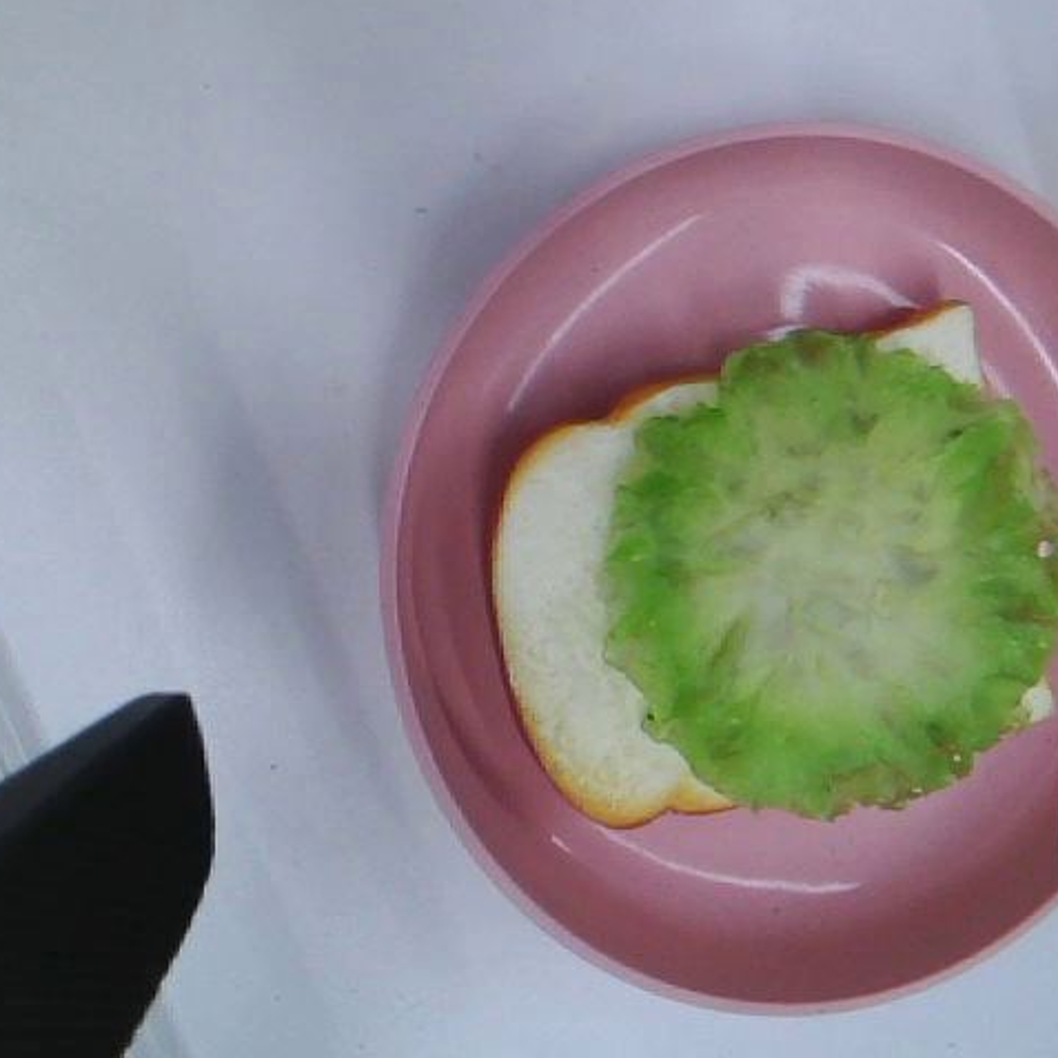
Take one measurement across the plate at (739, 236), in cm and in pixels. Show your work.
True size ≈ 20.5 cm
Edge pixels: (567, 942), (1008, 185)
Size in the image = √((1008 - 567)² + (942 - 185)²) = 876 px
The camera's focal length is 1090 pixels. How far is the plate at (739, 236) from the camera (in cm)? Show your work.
Depth = focal length × true size / size in the image = 1090 × 20.5 / 876 = 25.5 cm
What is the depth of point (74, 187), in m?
0.245
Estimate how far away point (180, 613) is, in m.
0.254
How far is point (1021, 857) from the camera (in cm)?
28.7
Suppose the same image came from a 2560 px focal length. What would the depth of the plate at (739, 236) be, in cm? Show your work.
Depth = focal length × true size / size in the image = 2560 × 20.5 / 876 = 59.9 cm
